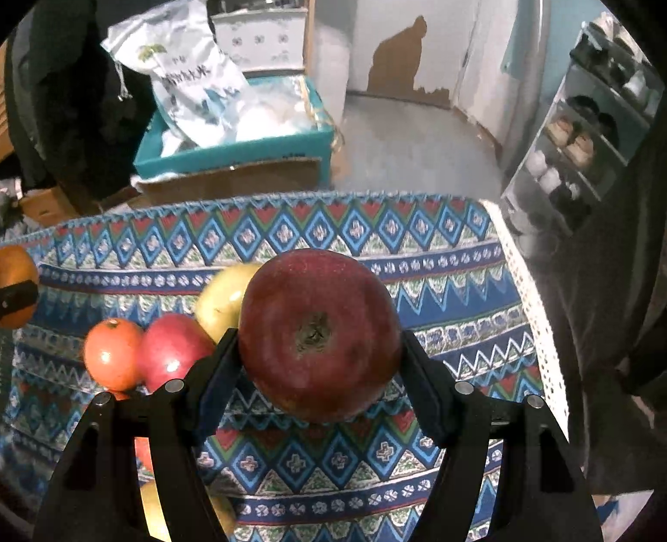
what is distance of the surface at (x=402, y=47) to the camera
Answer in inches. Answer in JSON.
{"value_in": 41.3}
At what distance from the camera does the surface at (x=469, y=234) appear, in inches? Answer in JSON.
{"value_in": 10.5}
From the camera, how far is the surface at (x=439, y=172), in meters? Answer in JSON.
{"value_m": 0.988}
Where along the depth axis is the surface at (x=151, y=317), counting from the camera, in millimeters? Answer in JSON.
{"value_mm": 209}
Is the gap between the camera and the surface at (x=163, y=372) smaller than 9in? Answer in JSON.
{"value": true}
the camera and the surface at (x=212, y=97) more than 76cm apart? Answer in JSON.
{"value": false}
